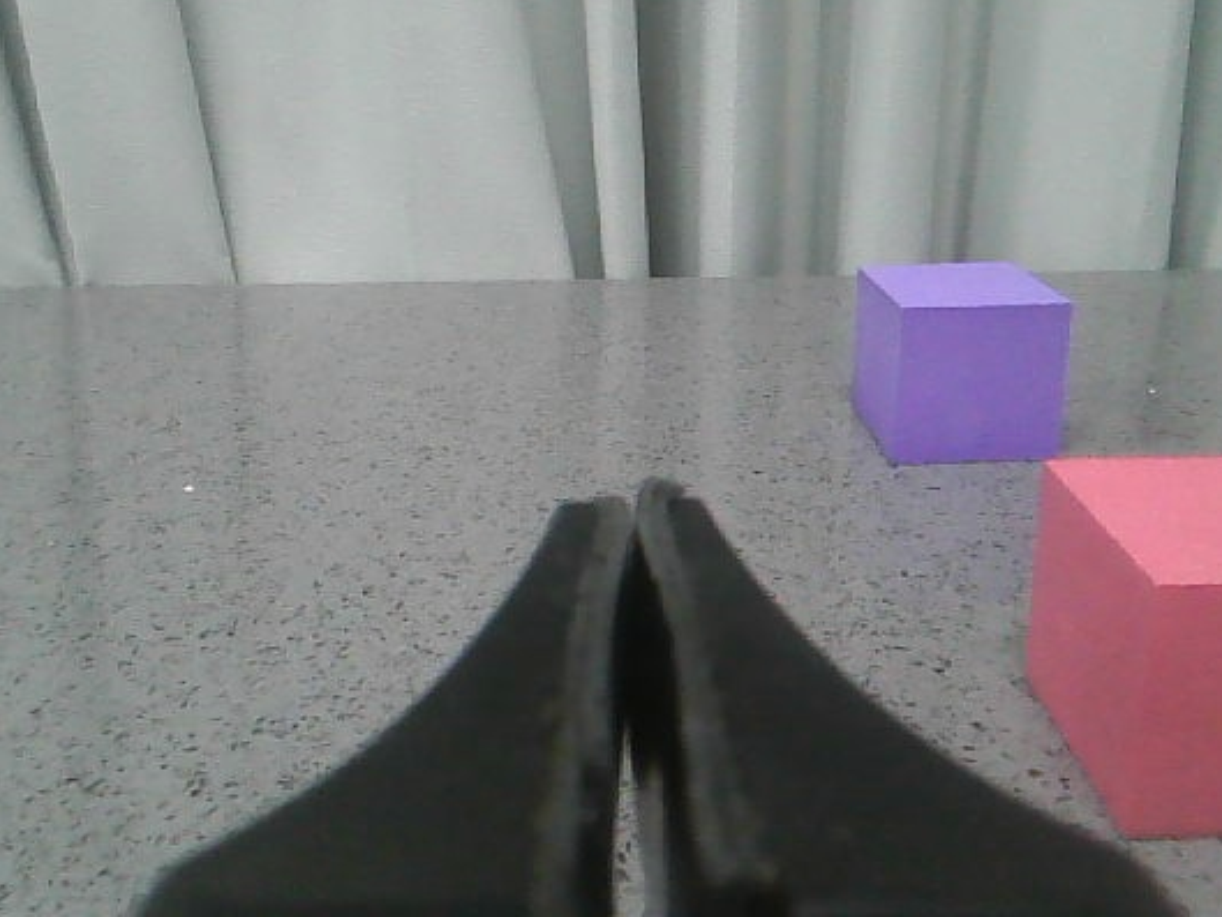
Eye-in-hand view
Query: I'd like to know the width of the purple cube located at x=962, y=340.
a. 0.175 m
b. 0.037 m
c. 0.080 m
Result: c
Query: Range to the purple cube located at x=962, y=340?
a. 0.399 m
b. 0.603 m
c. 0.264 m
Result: a
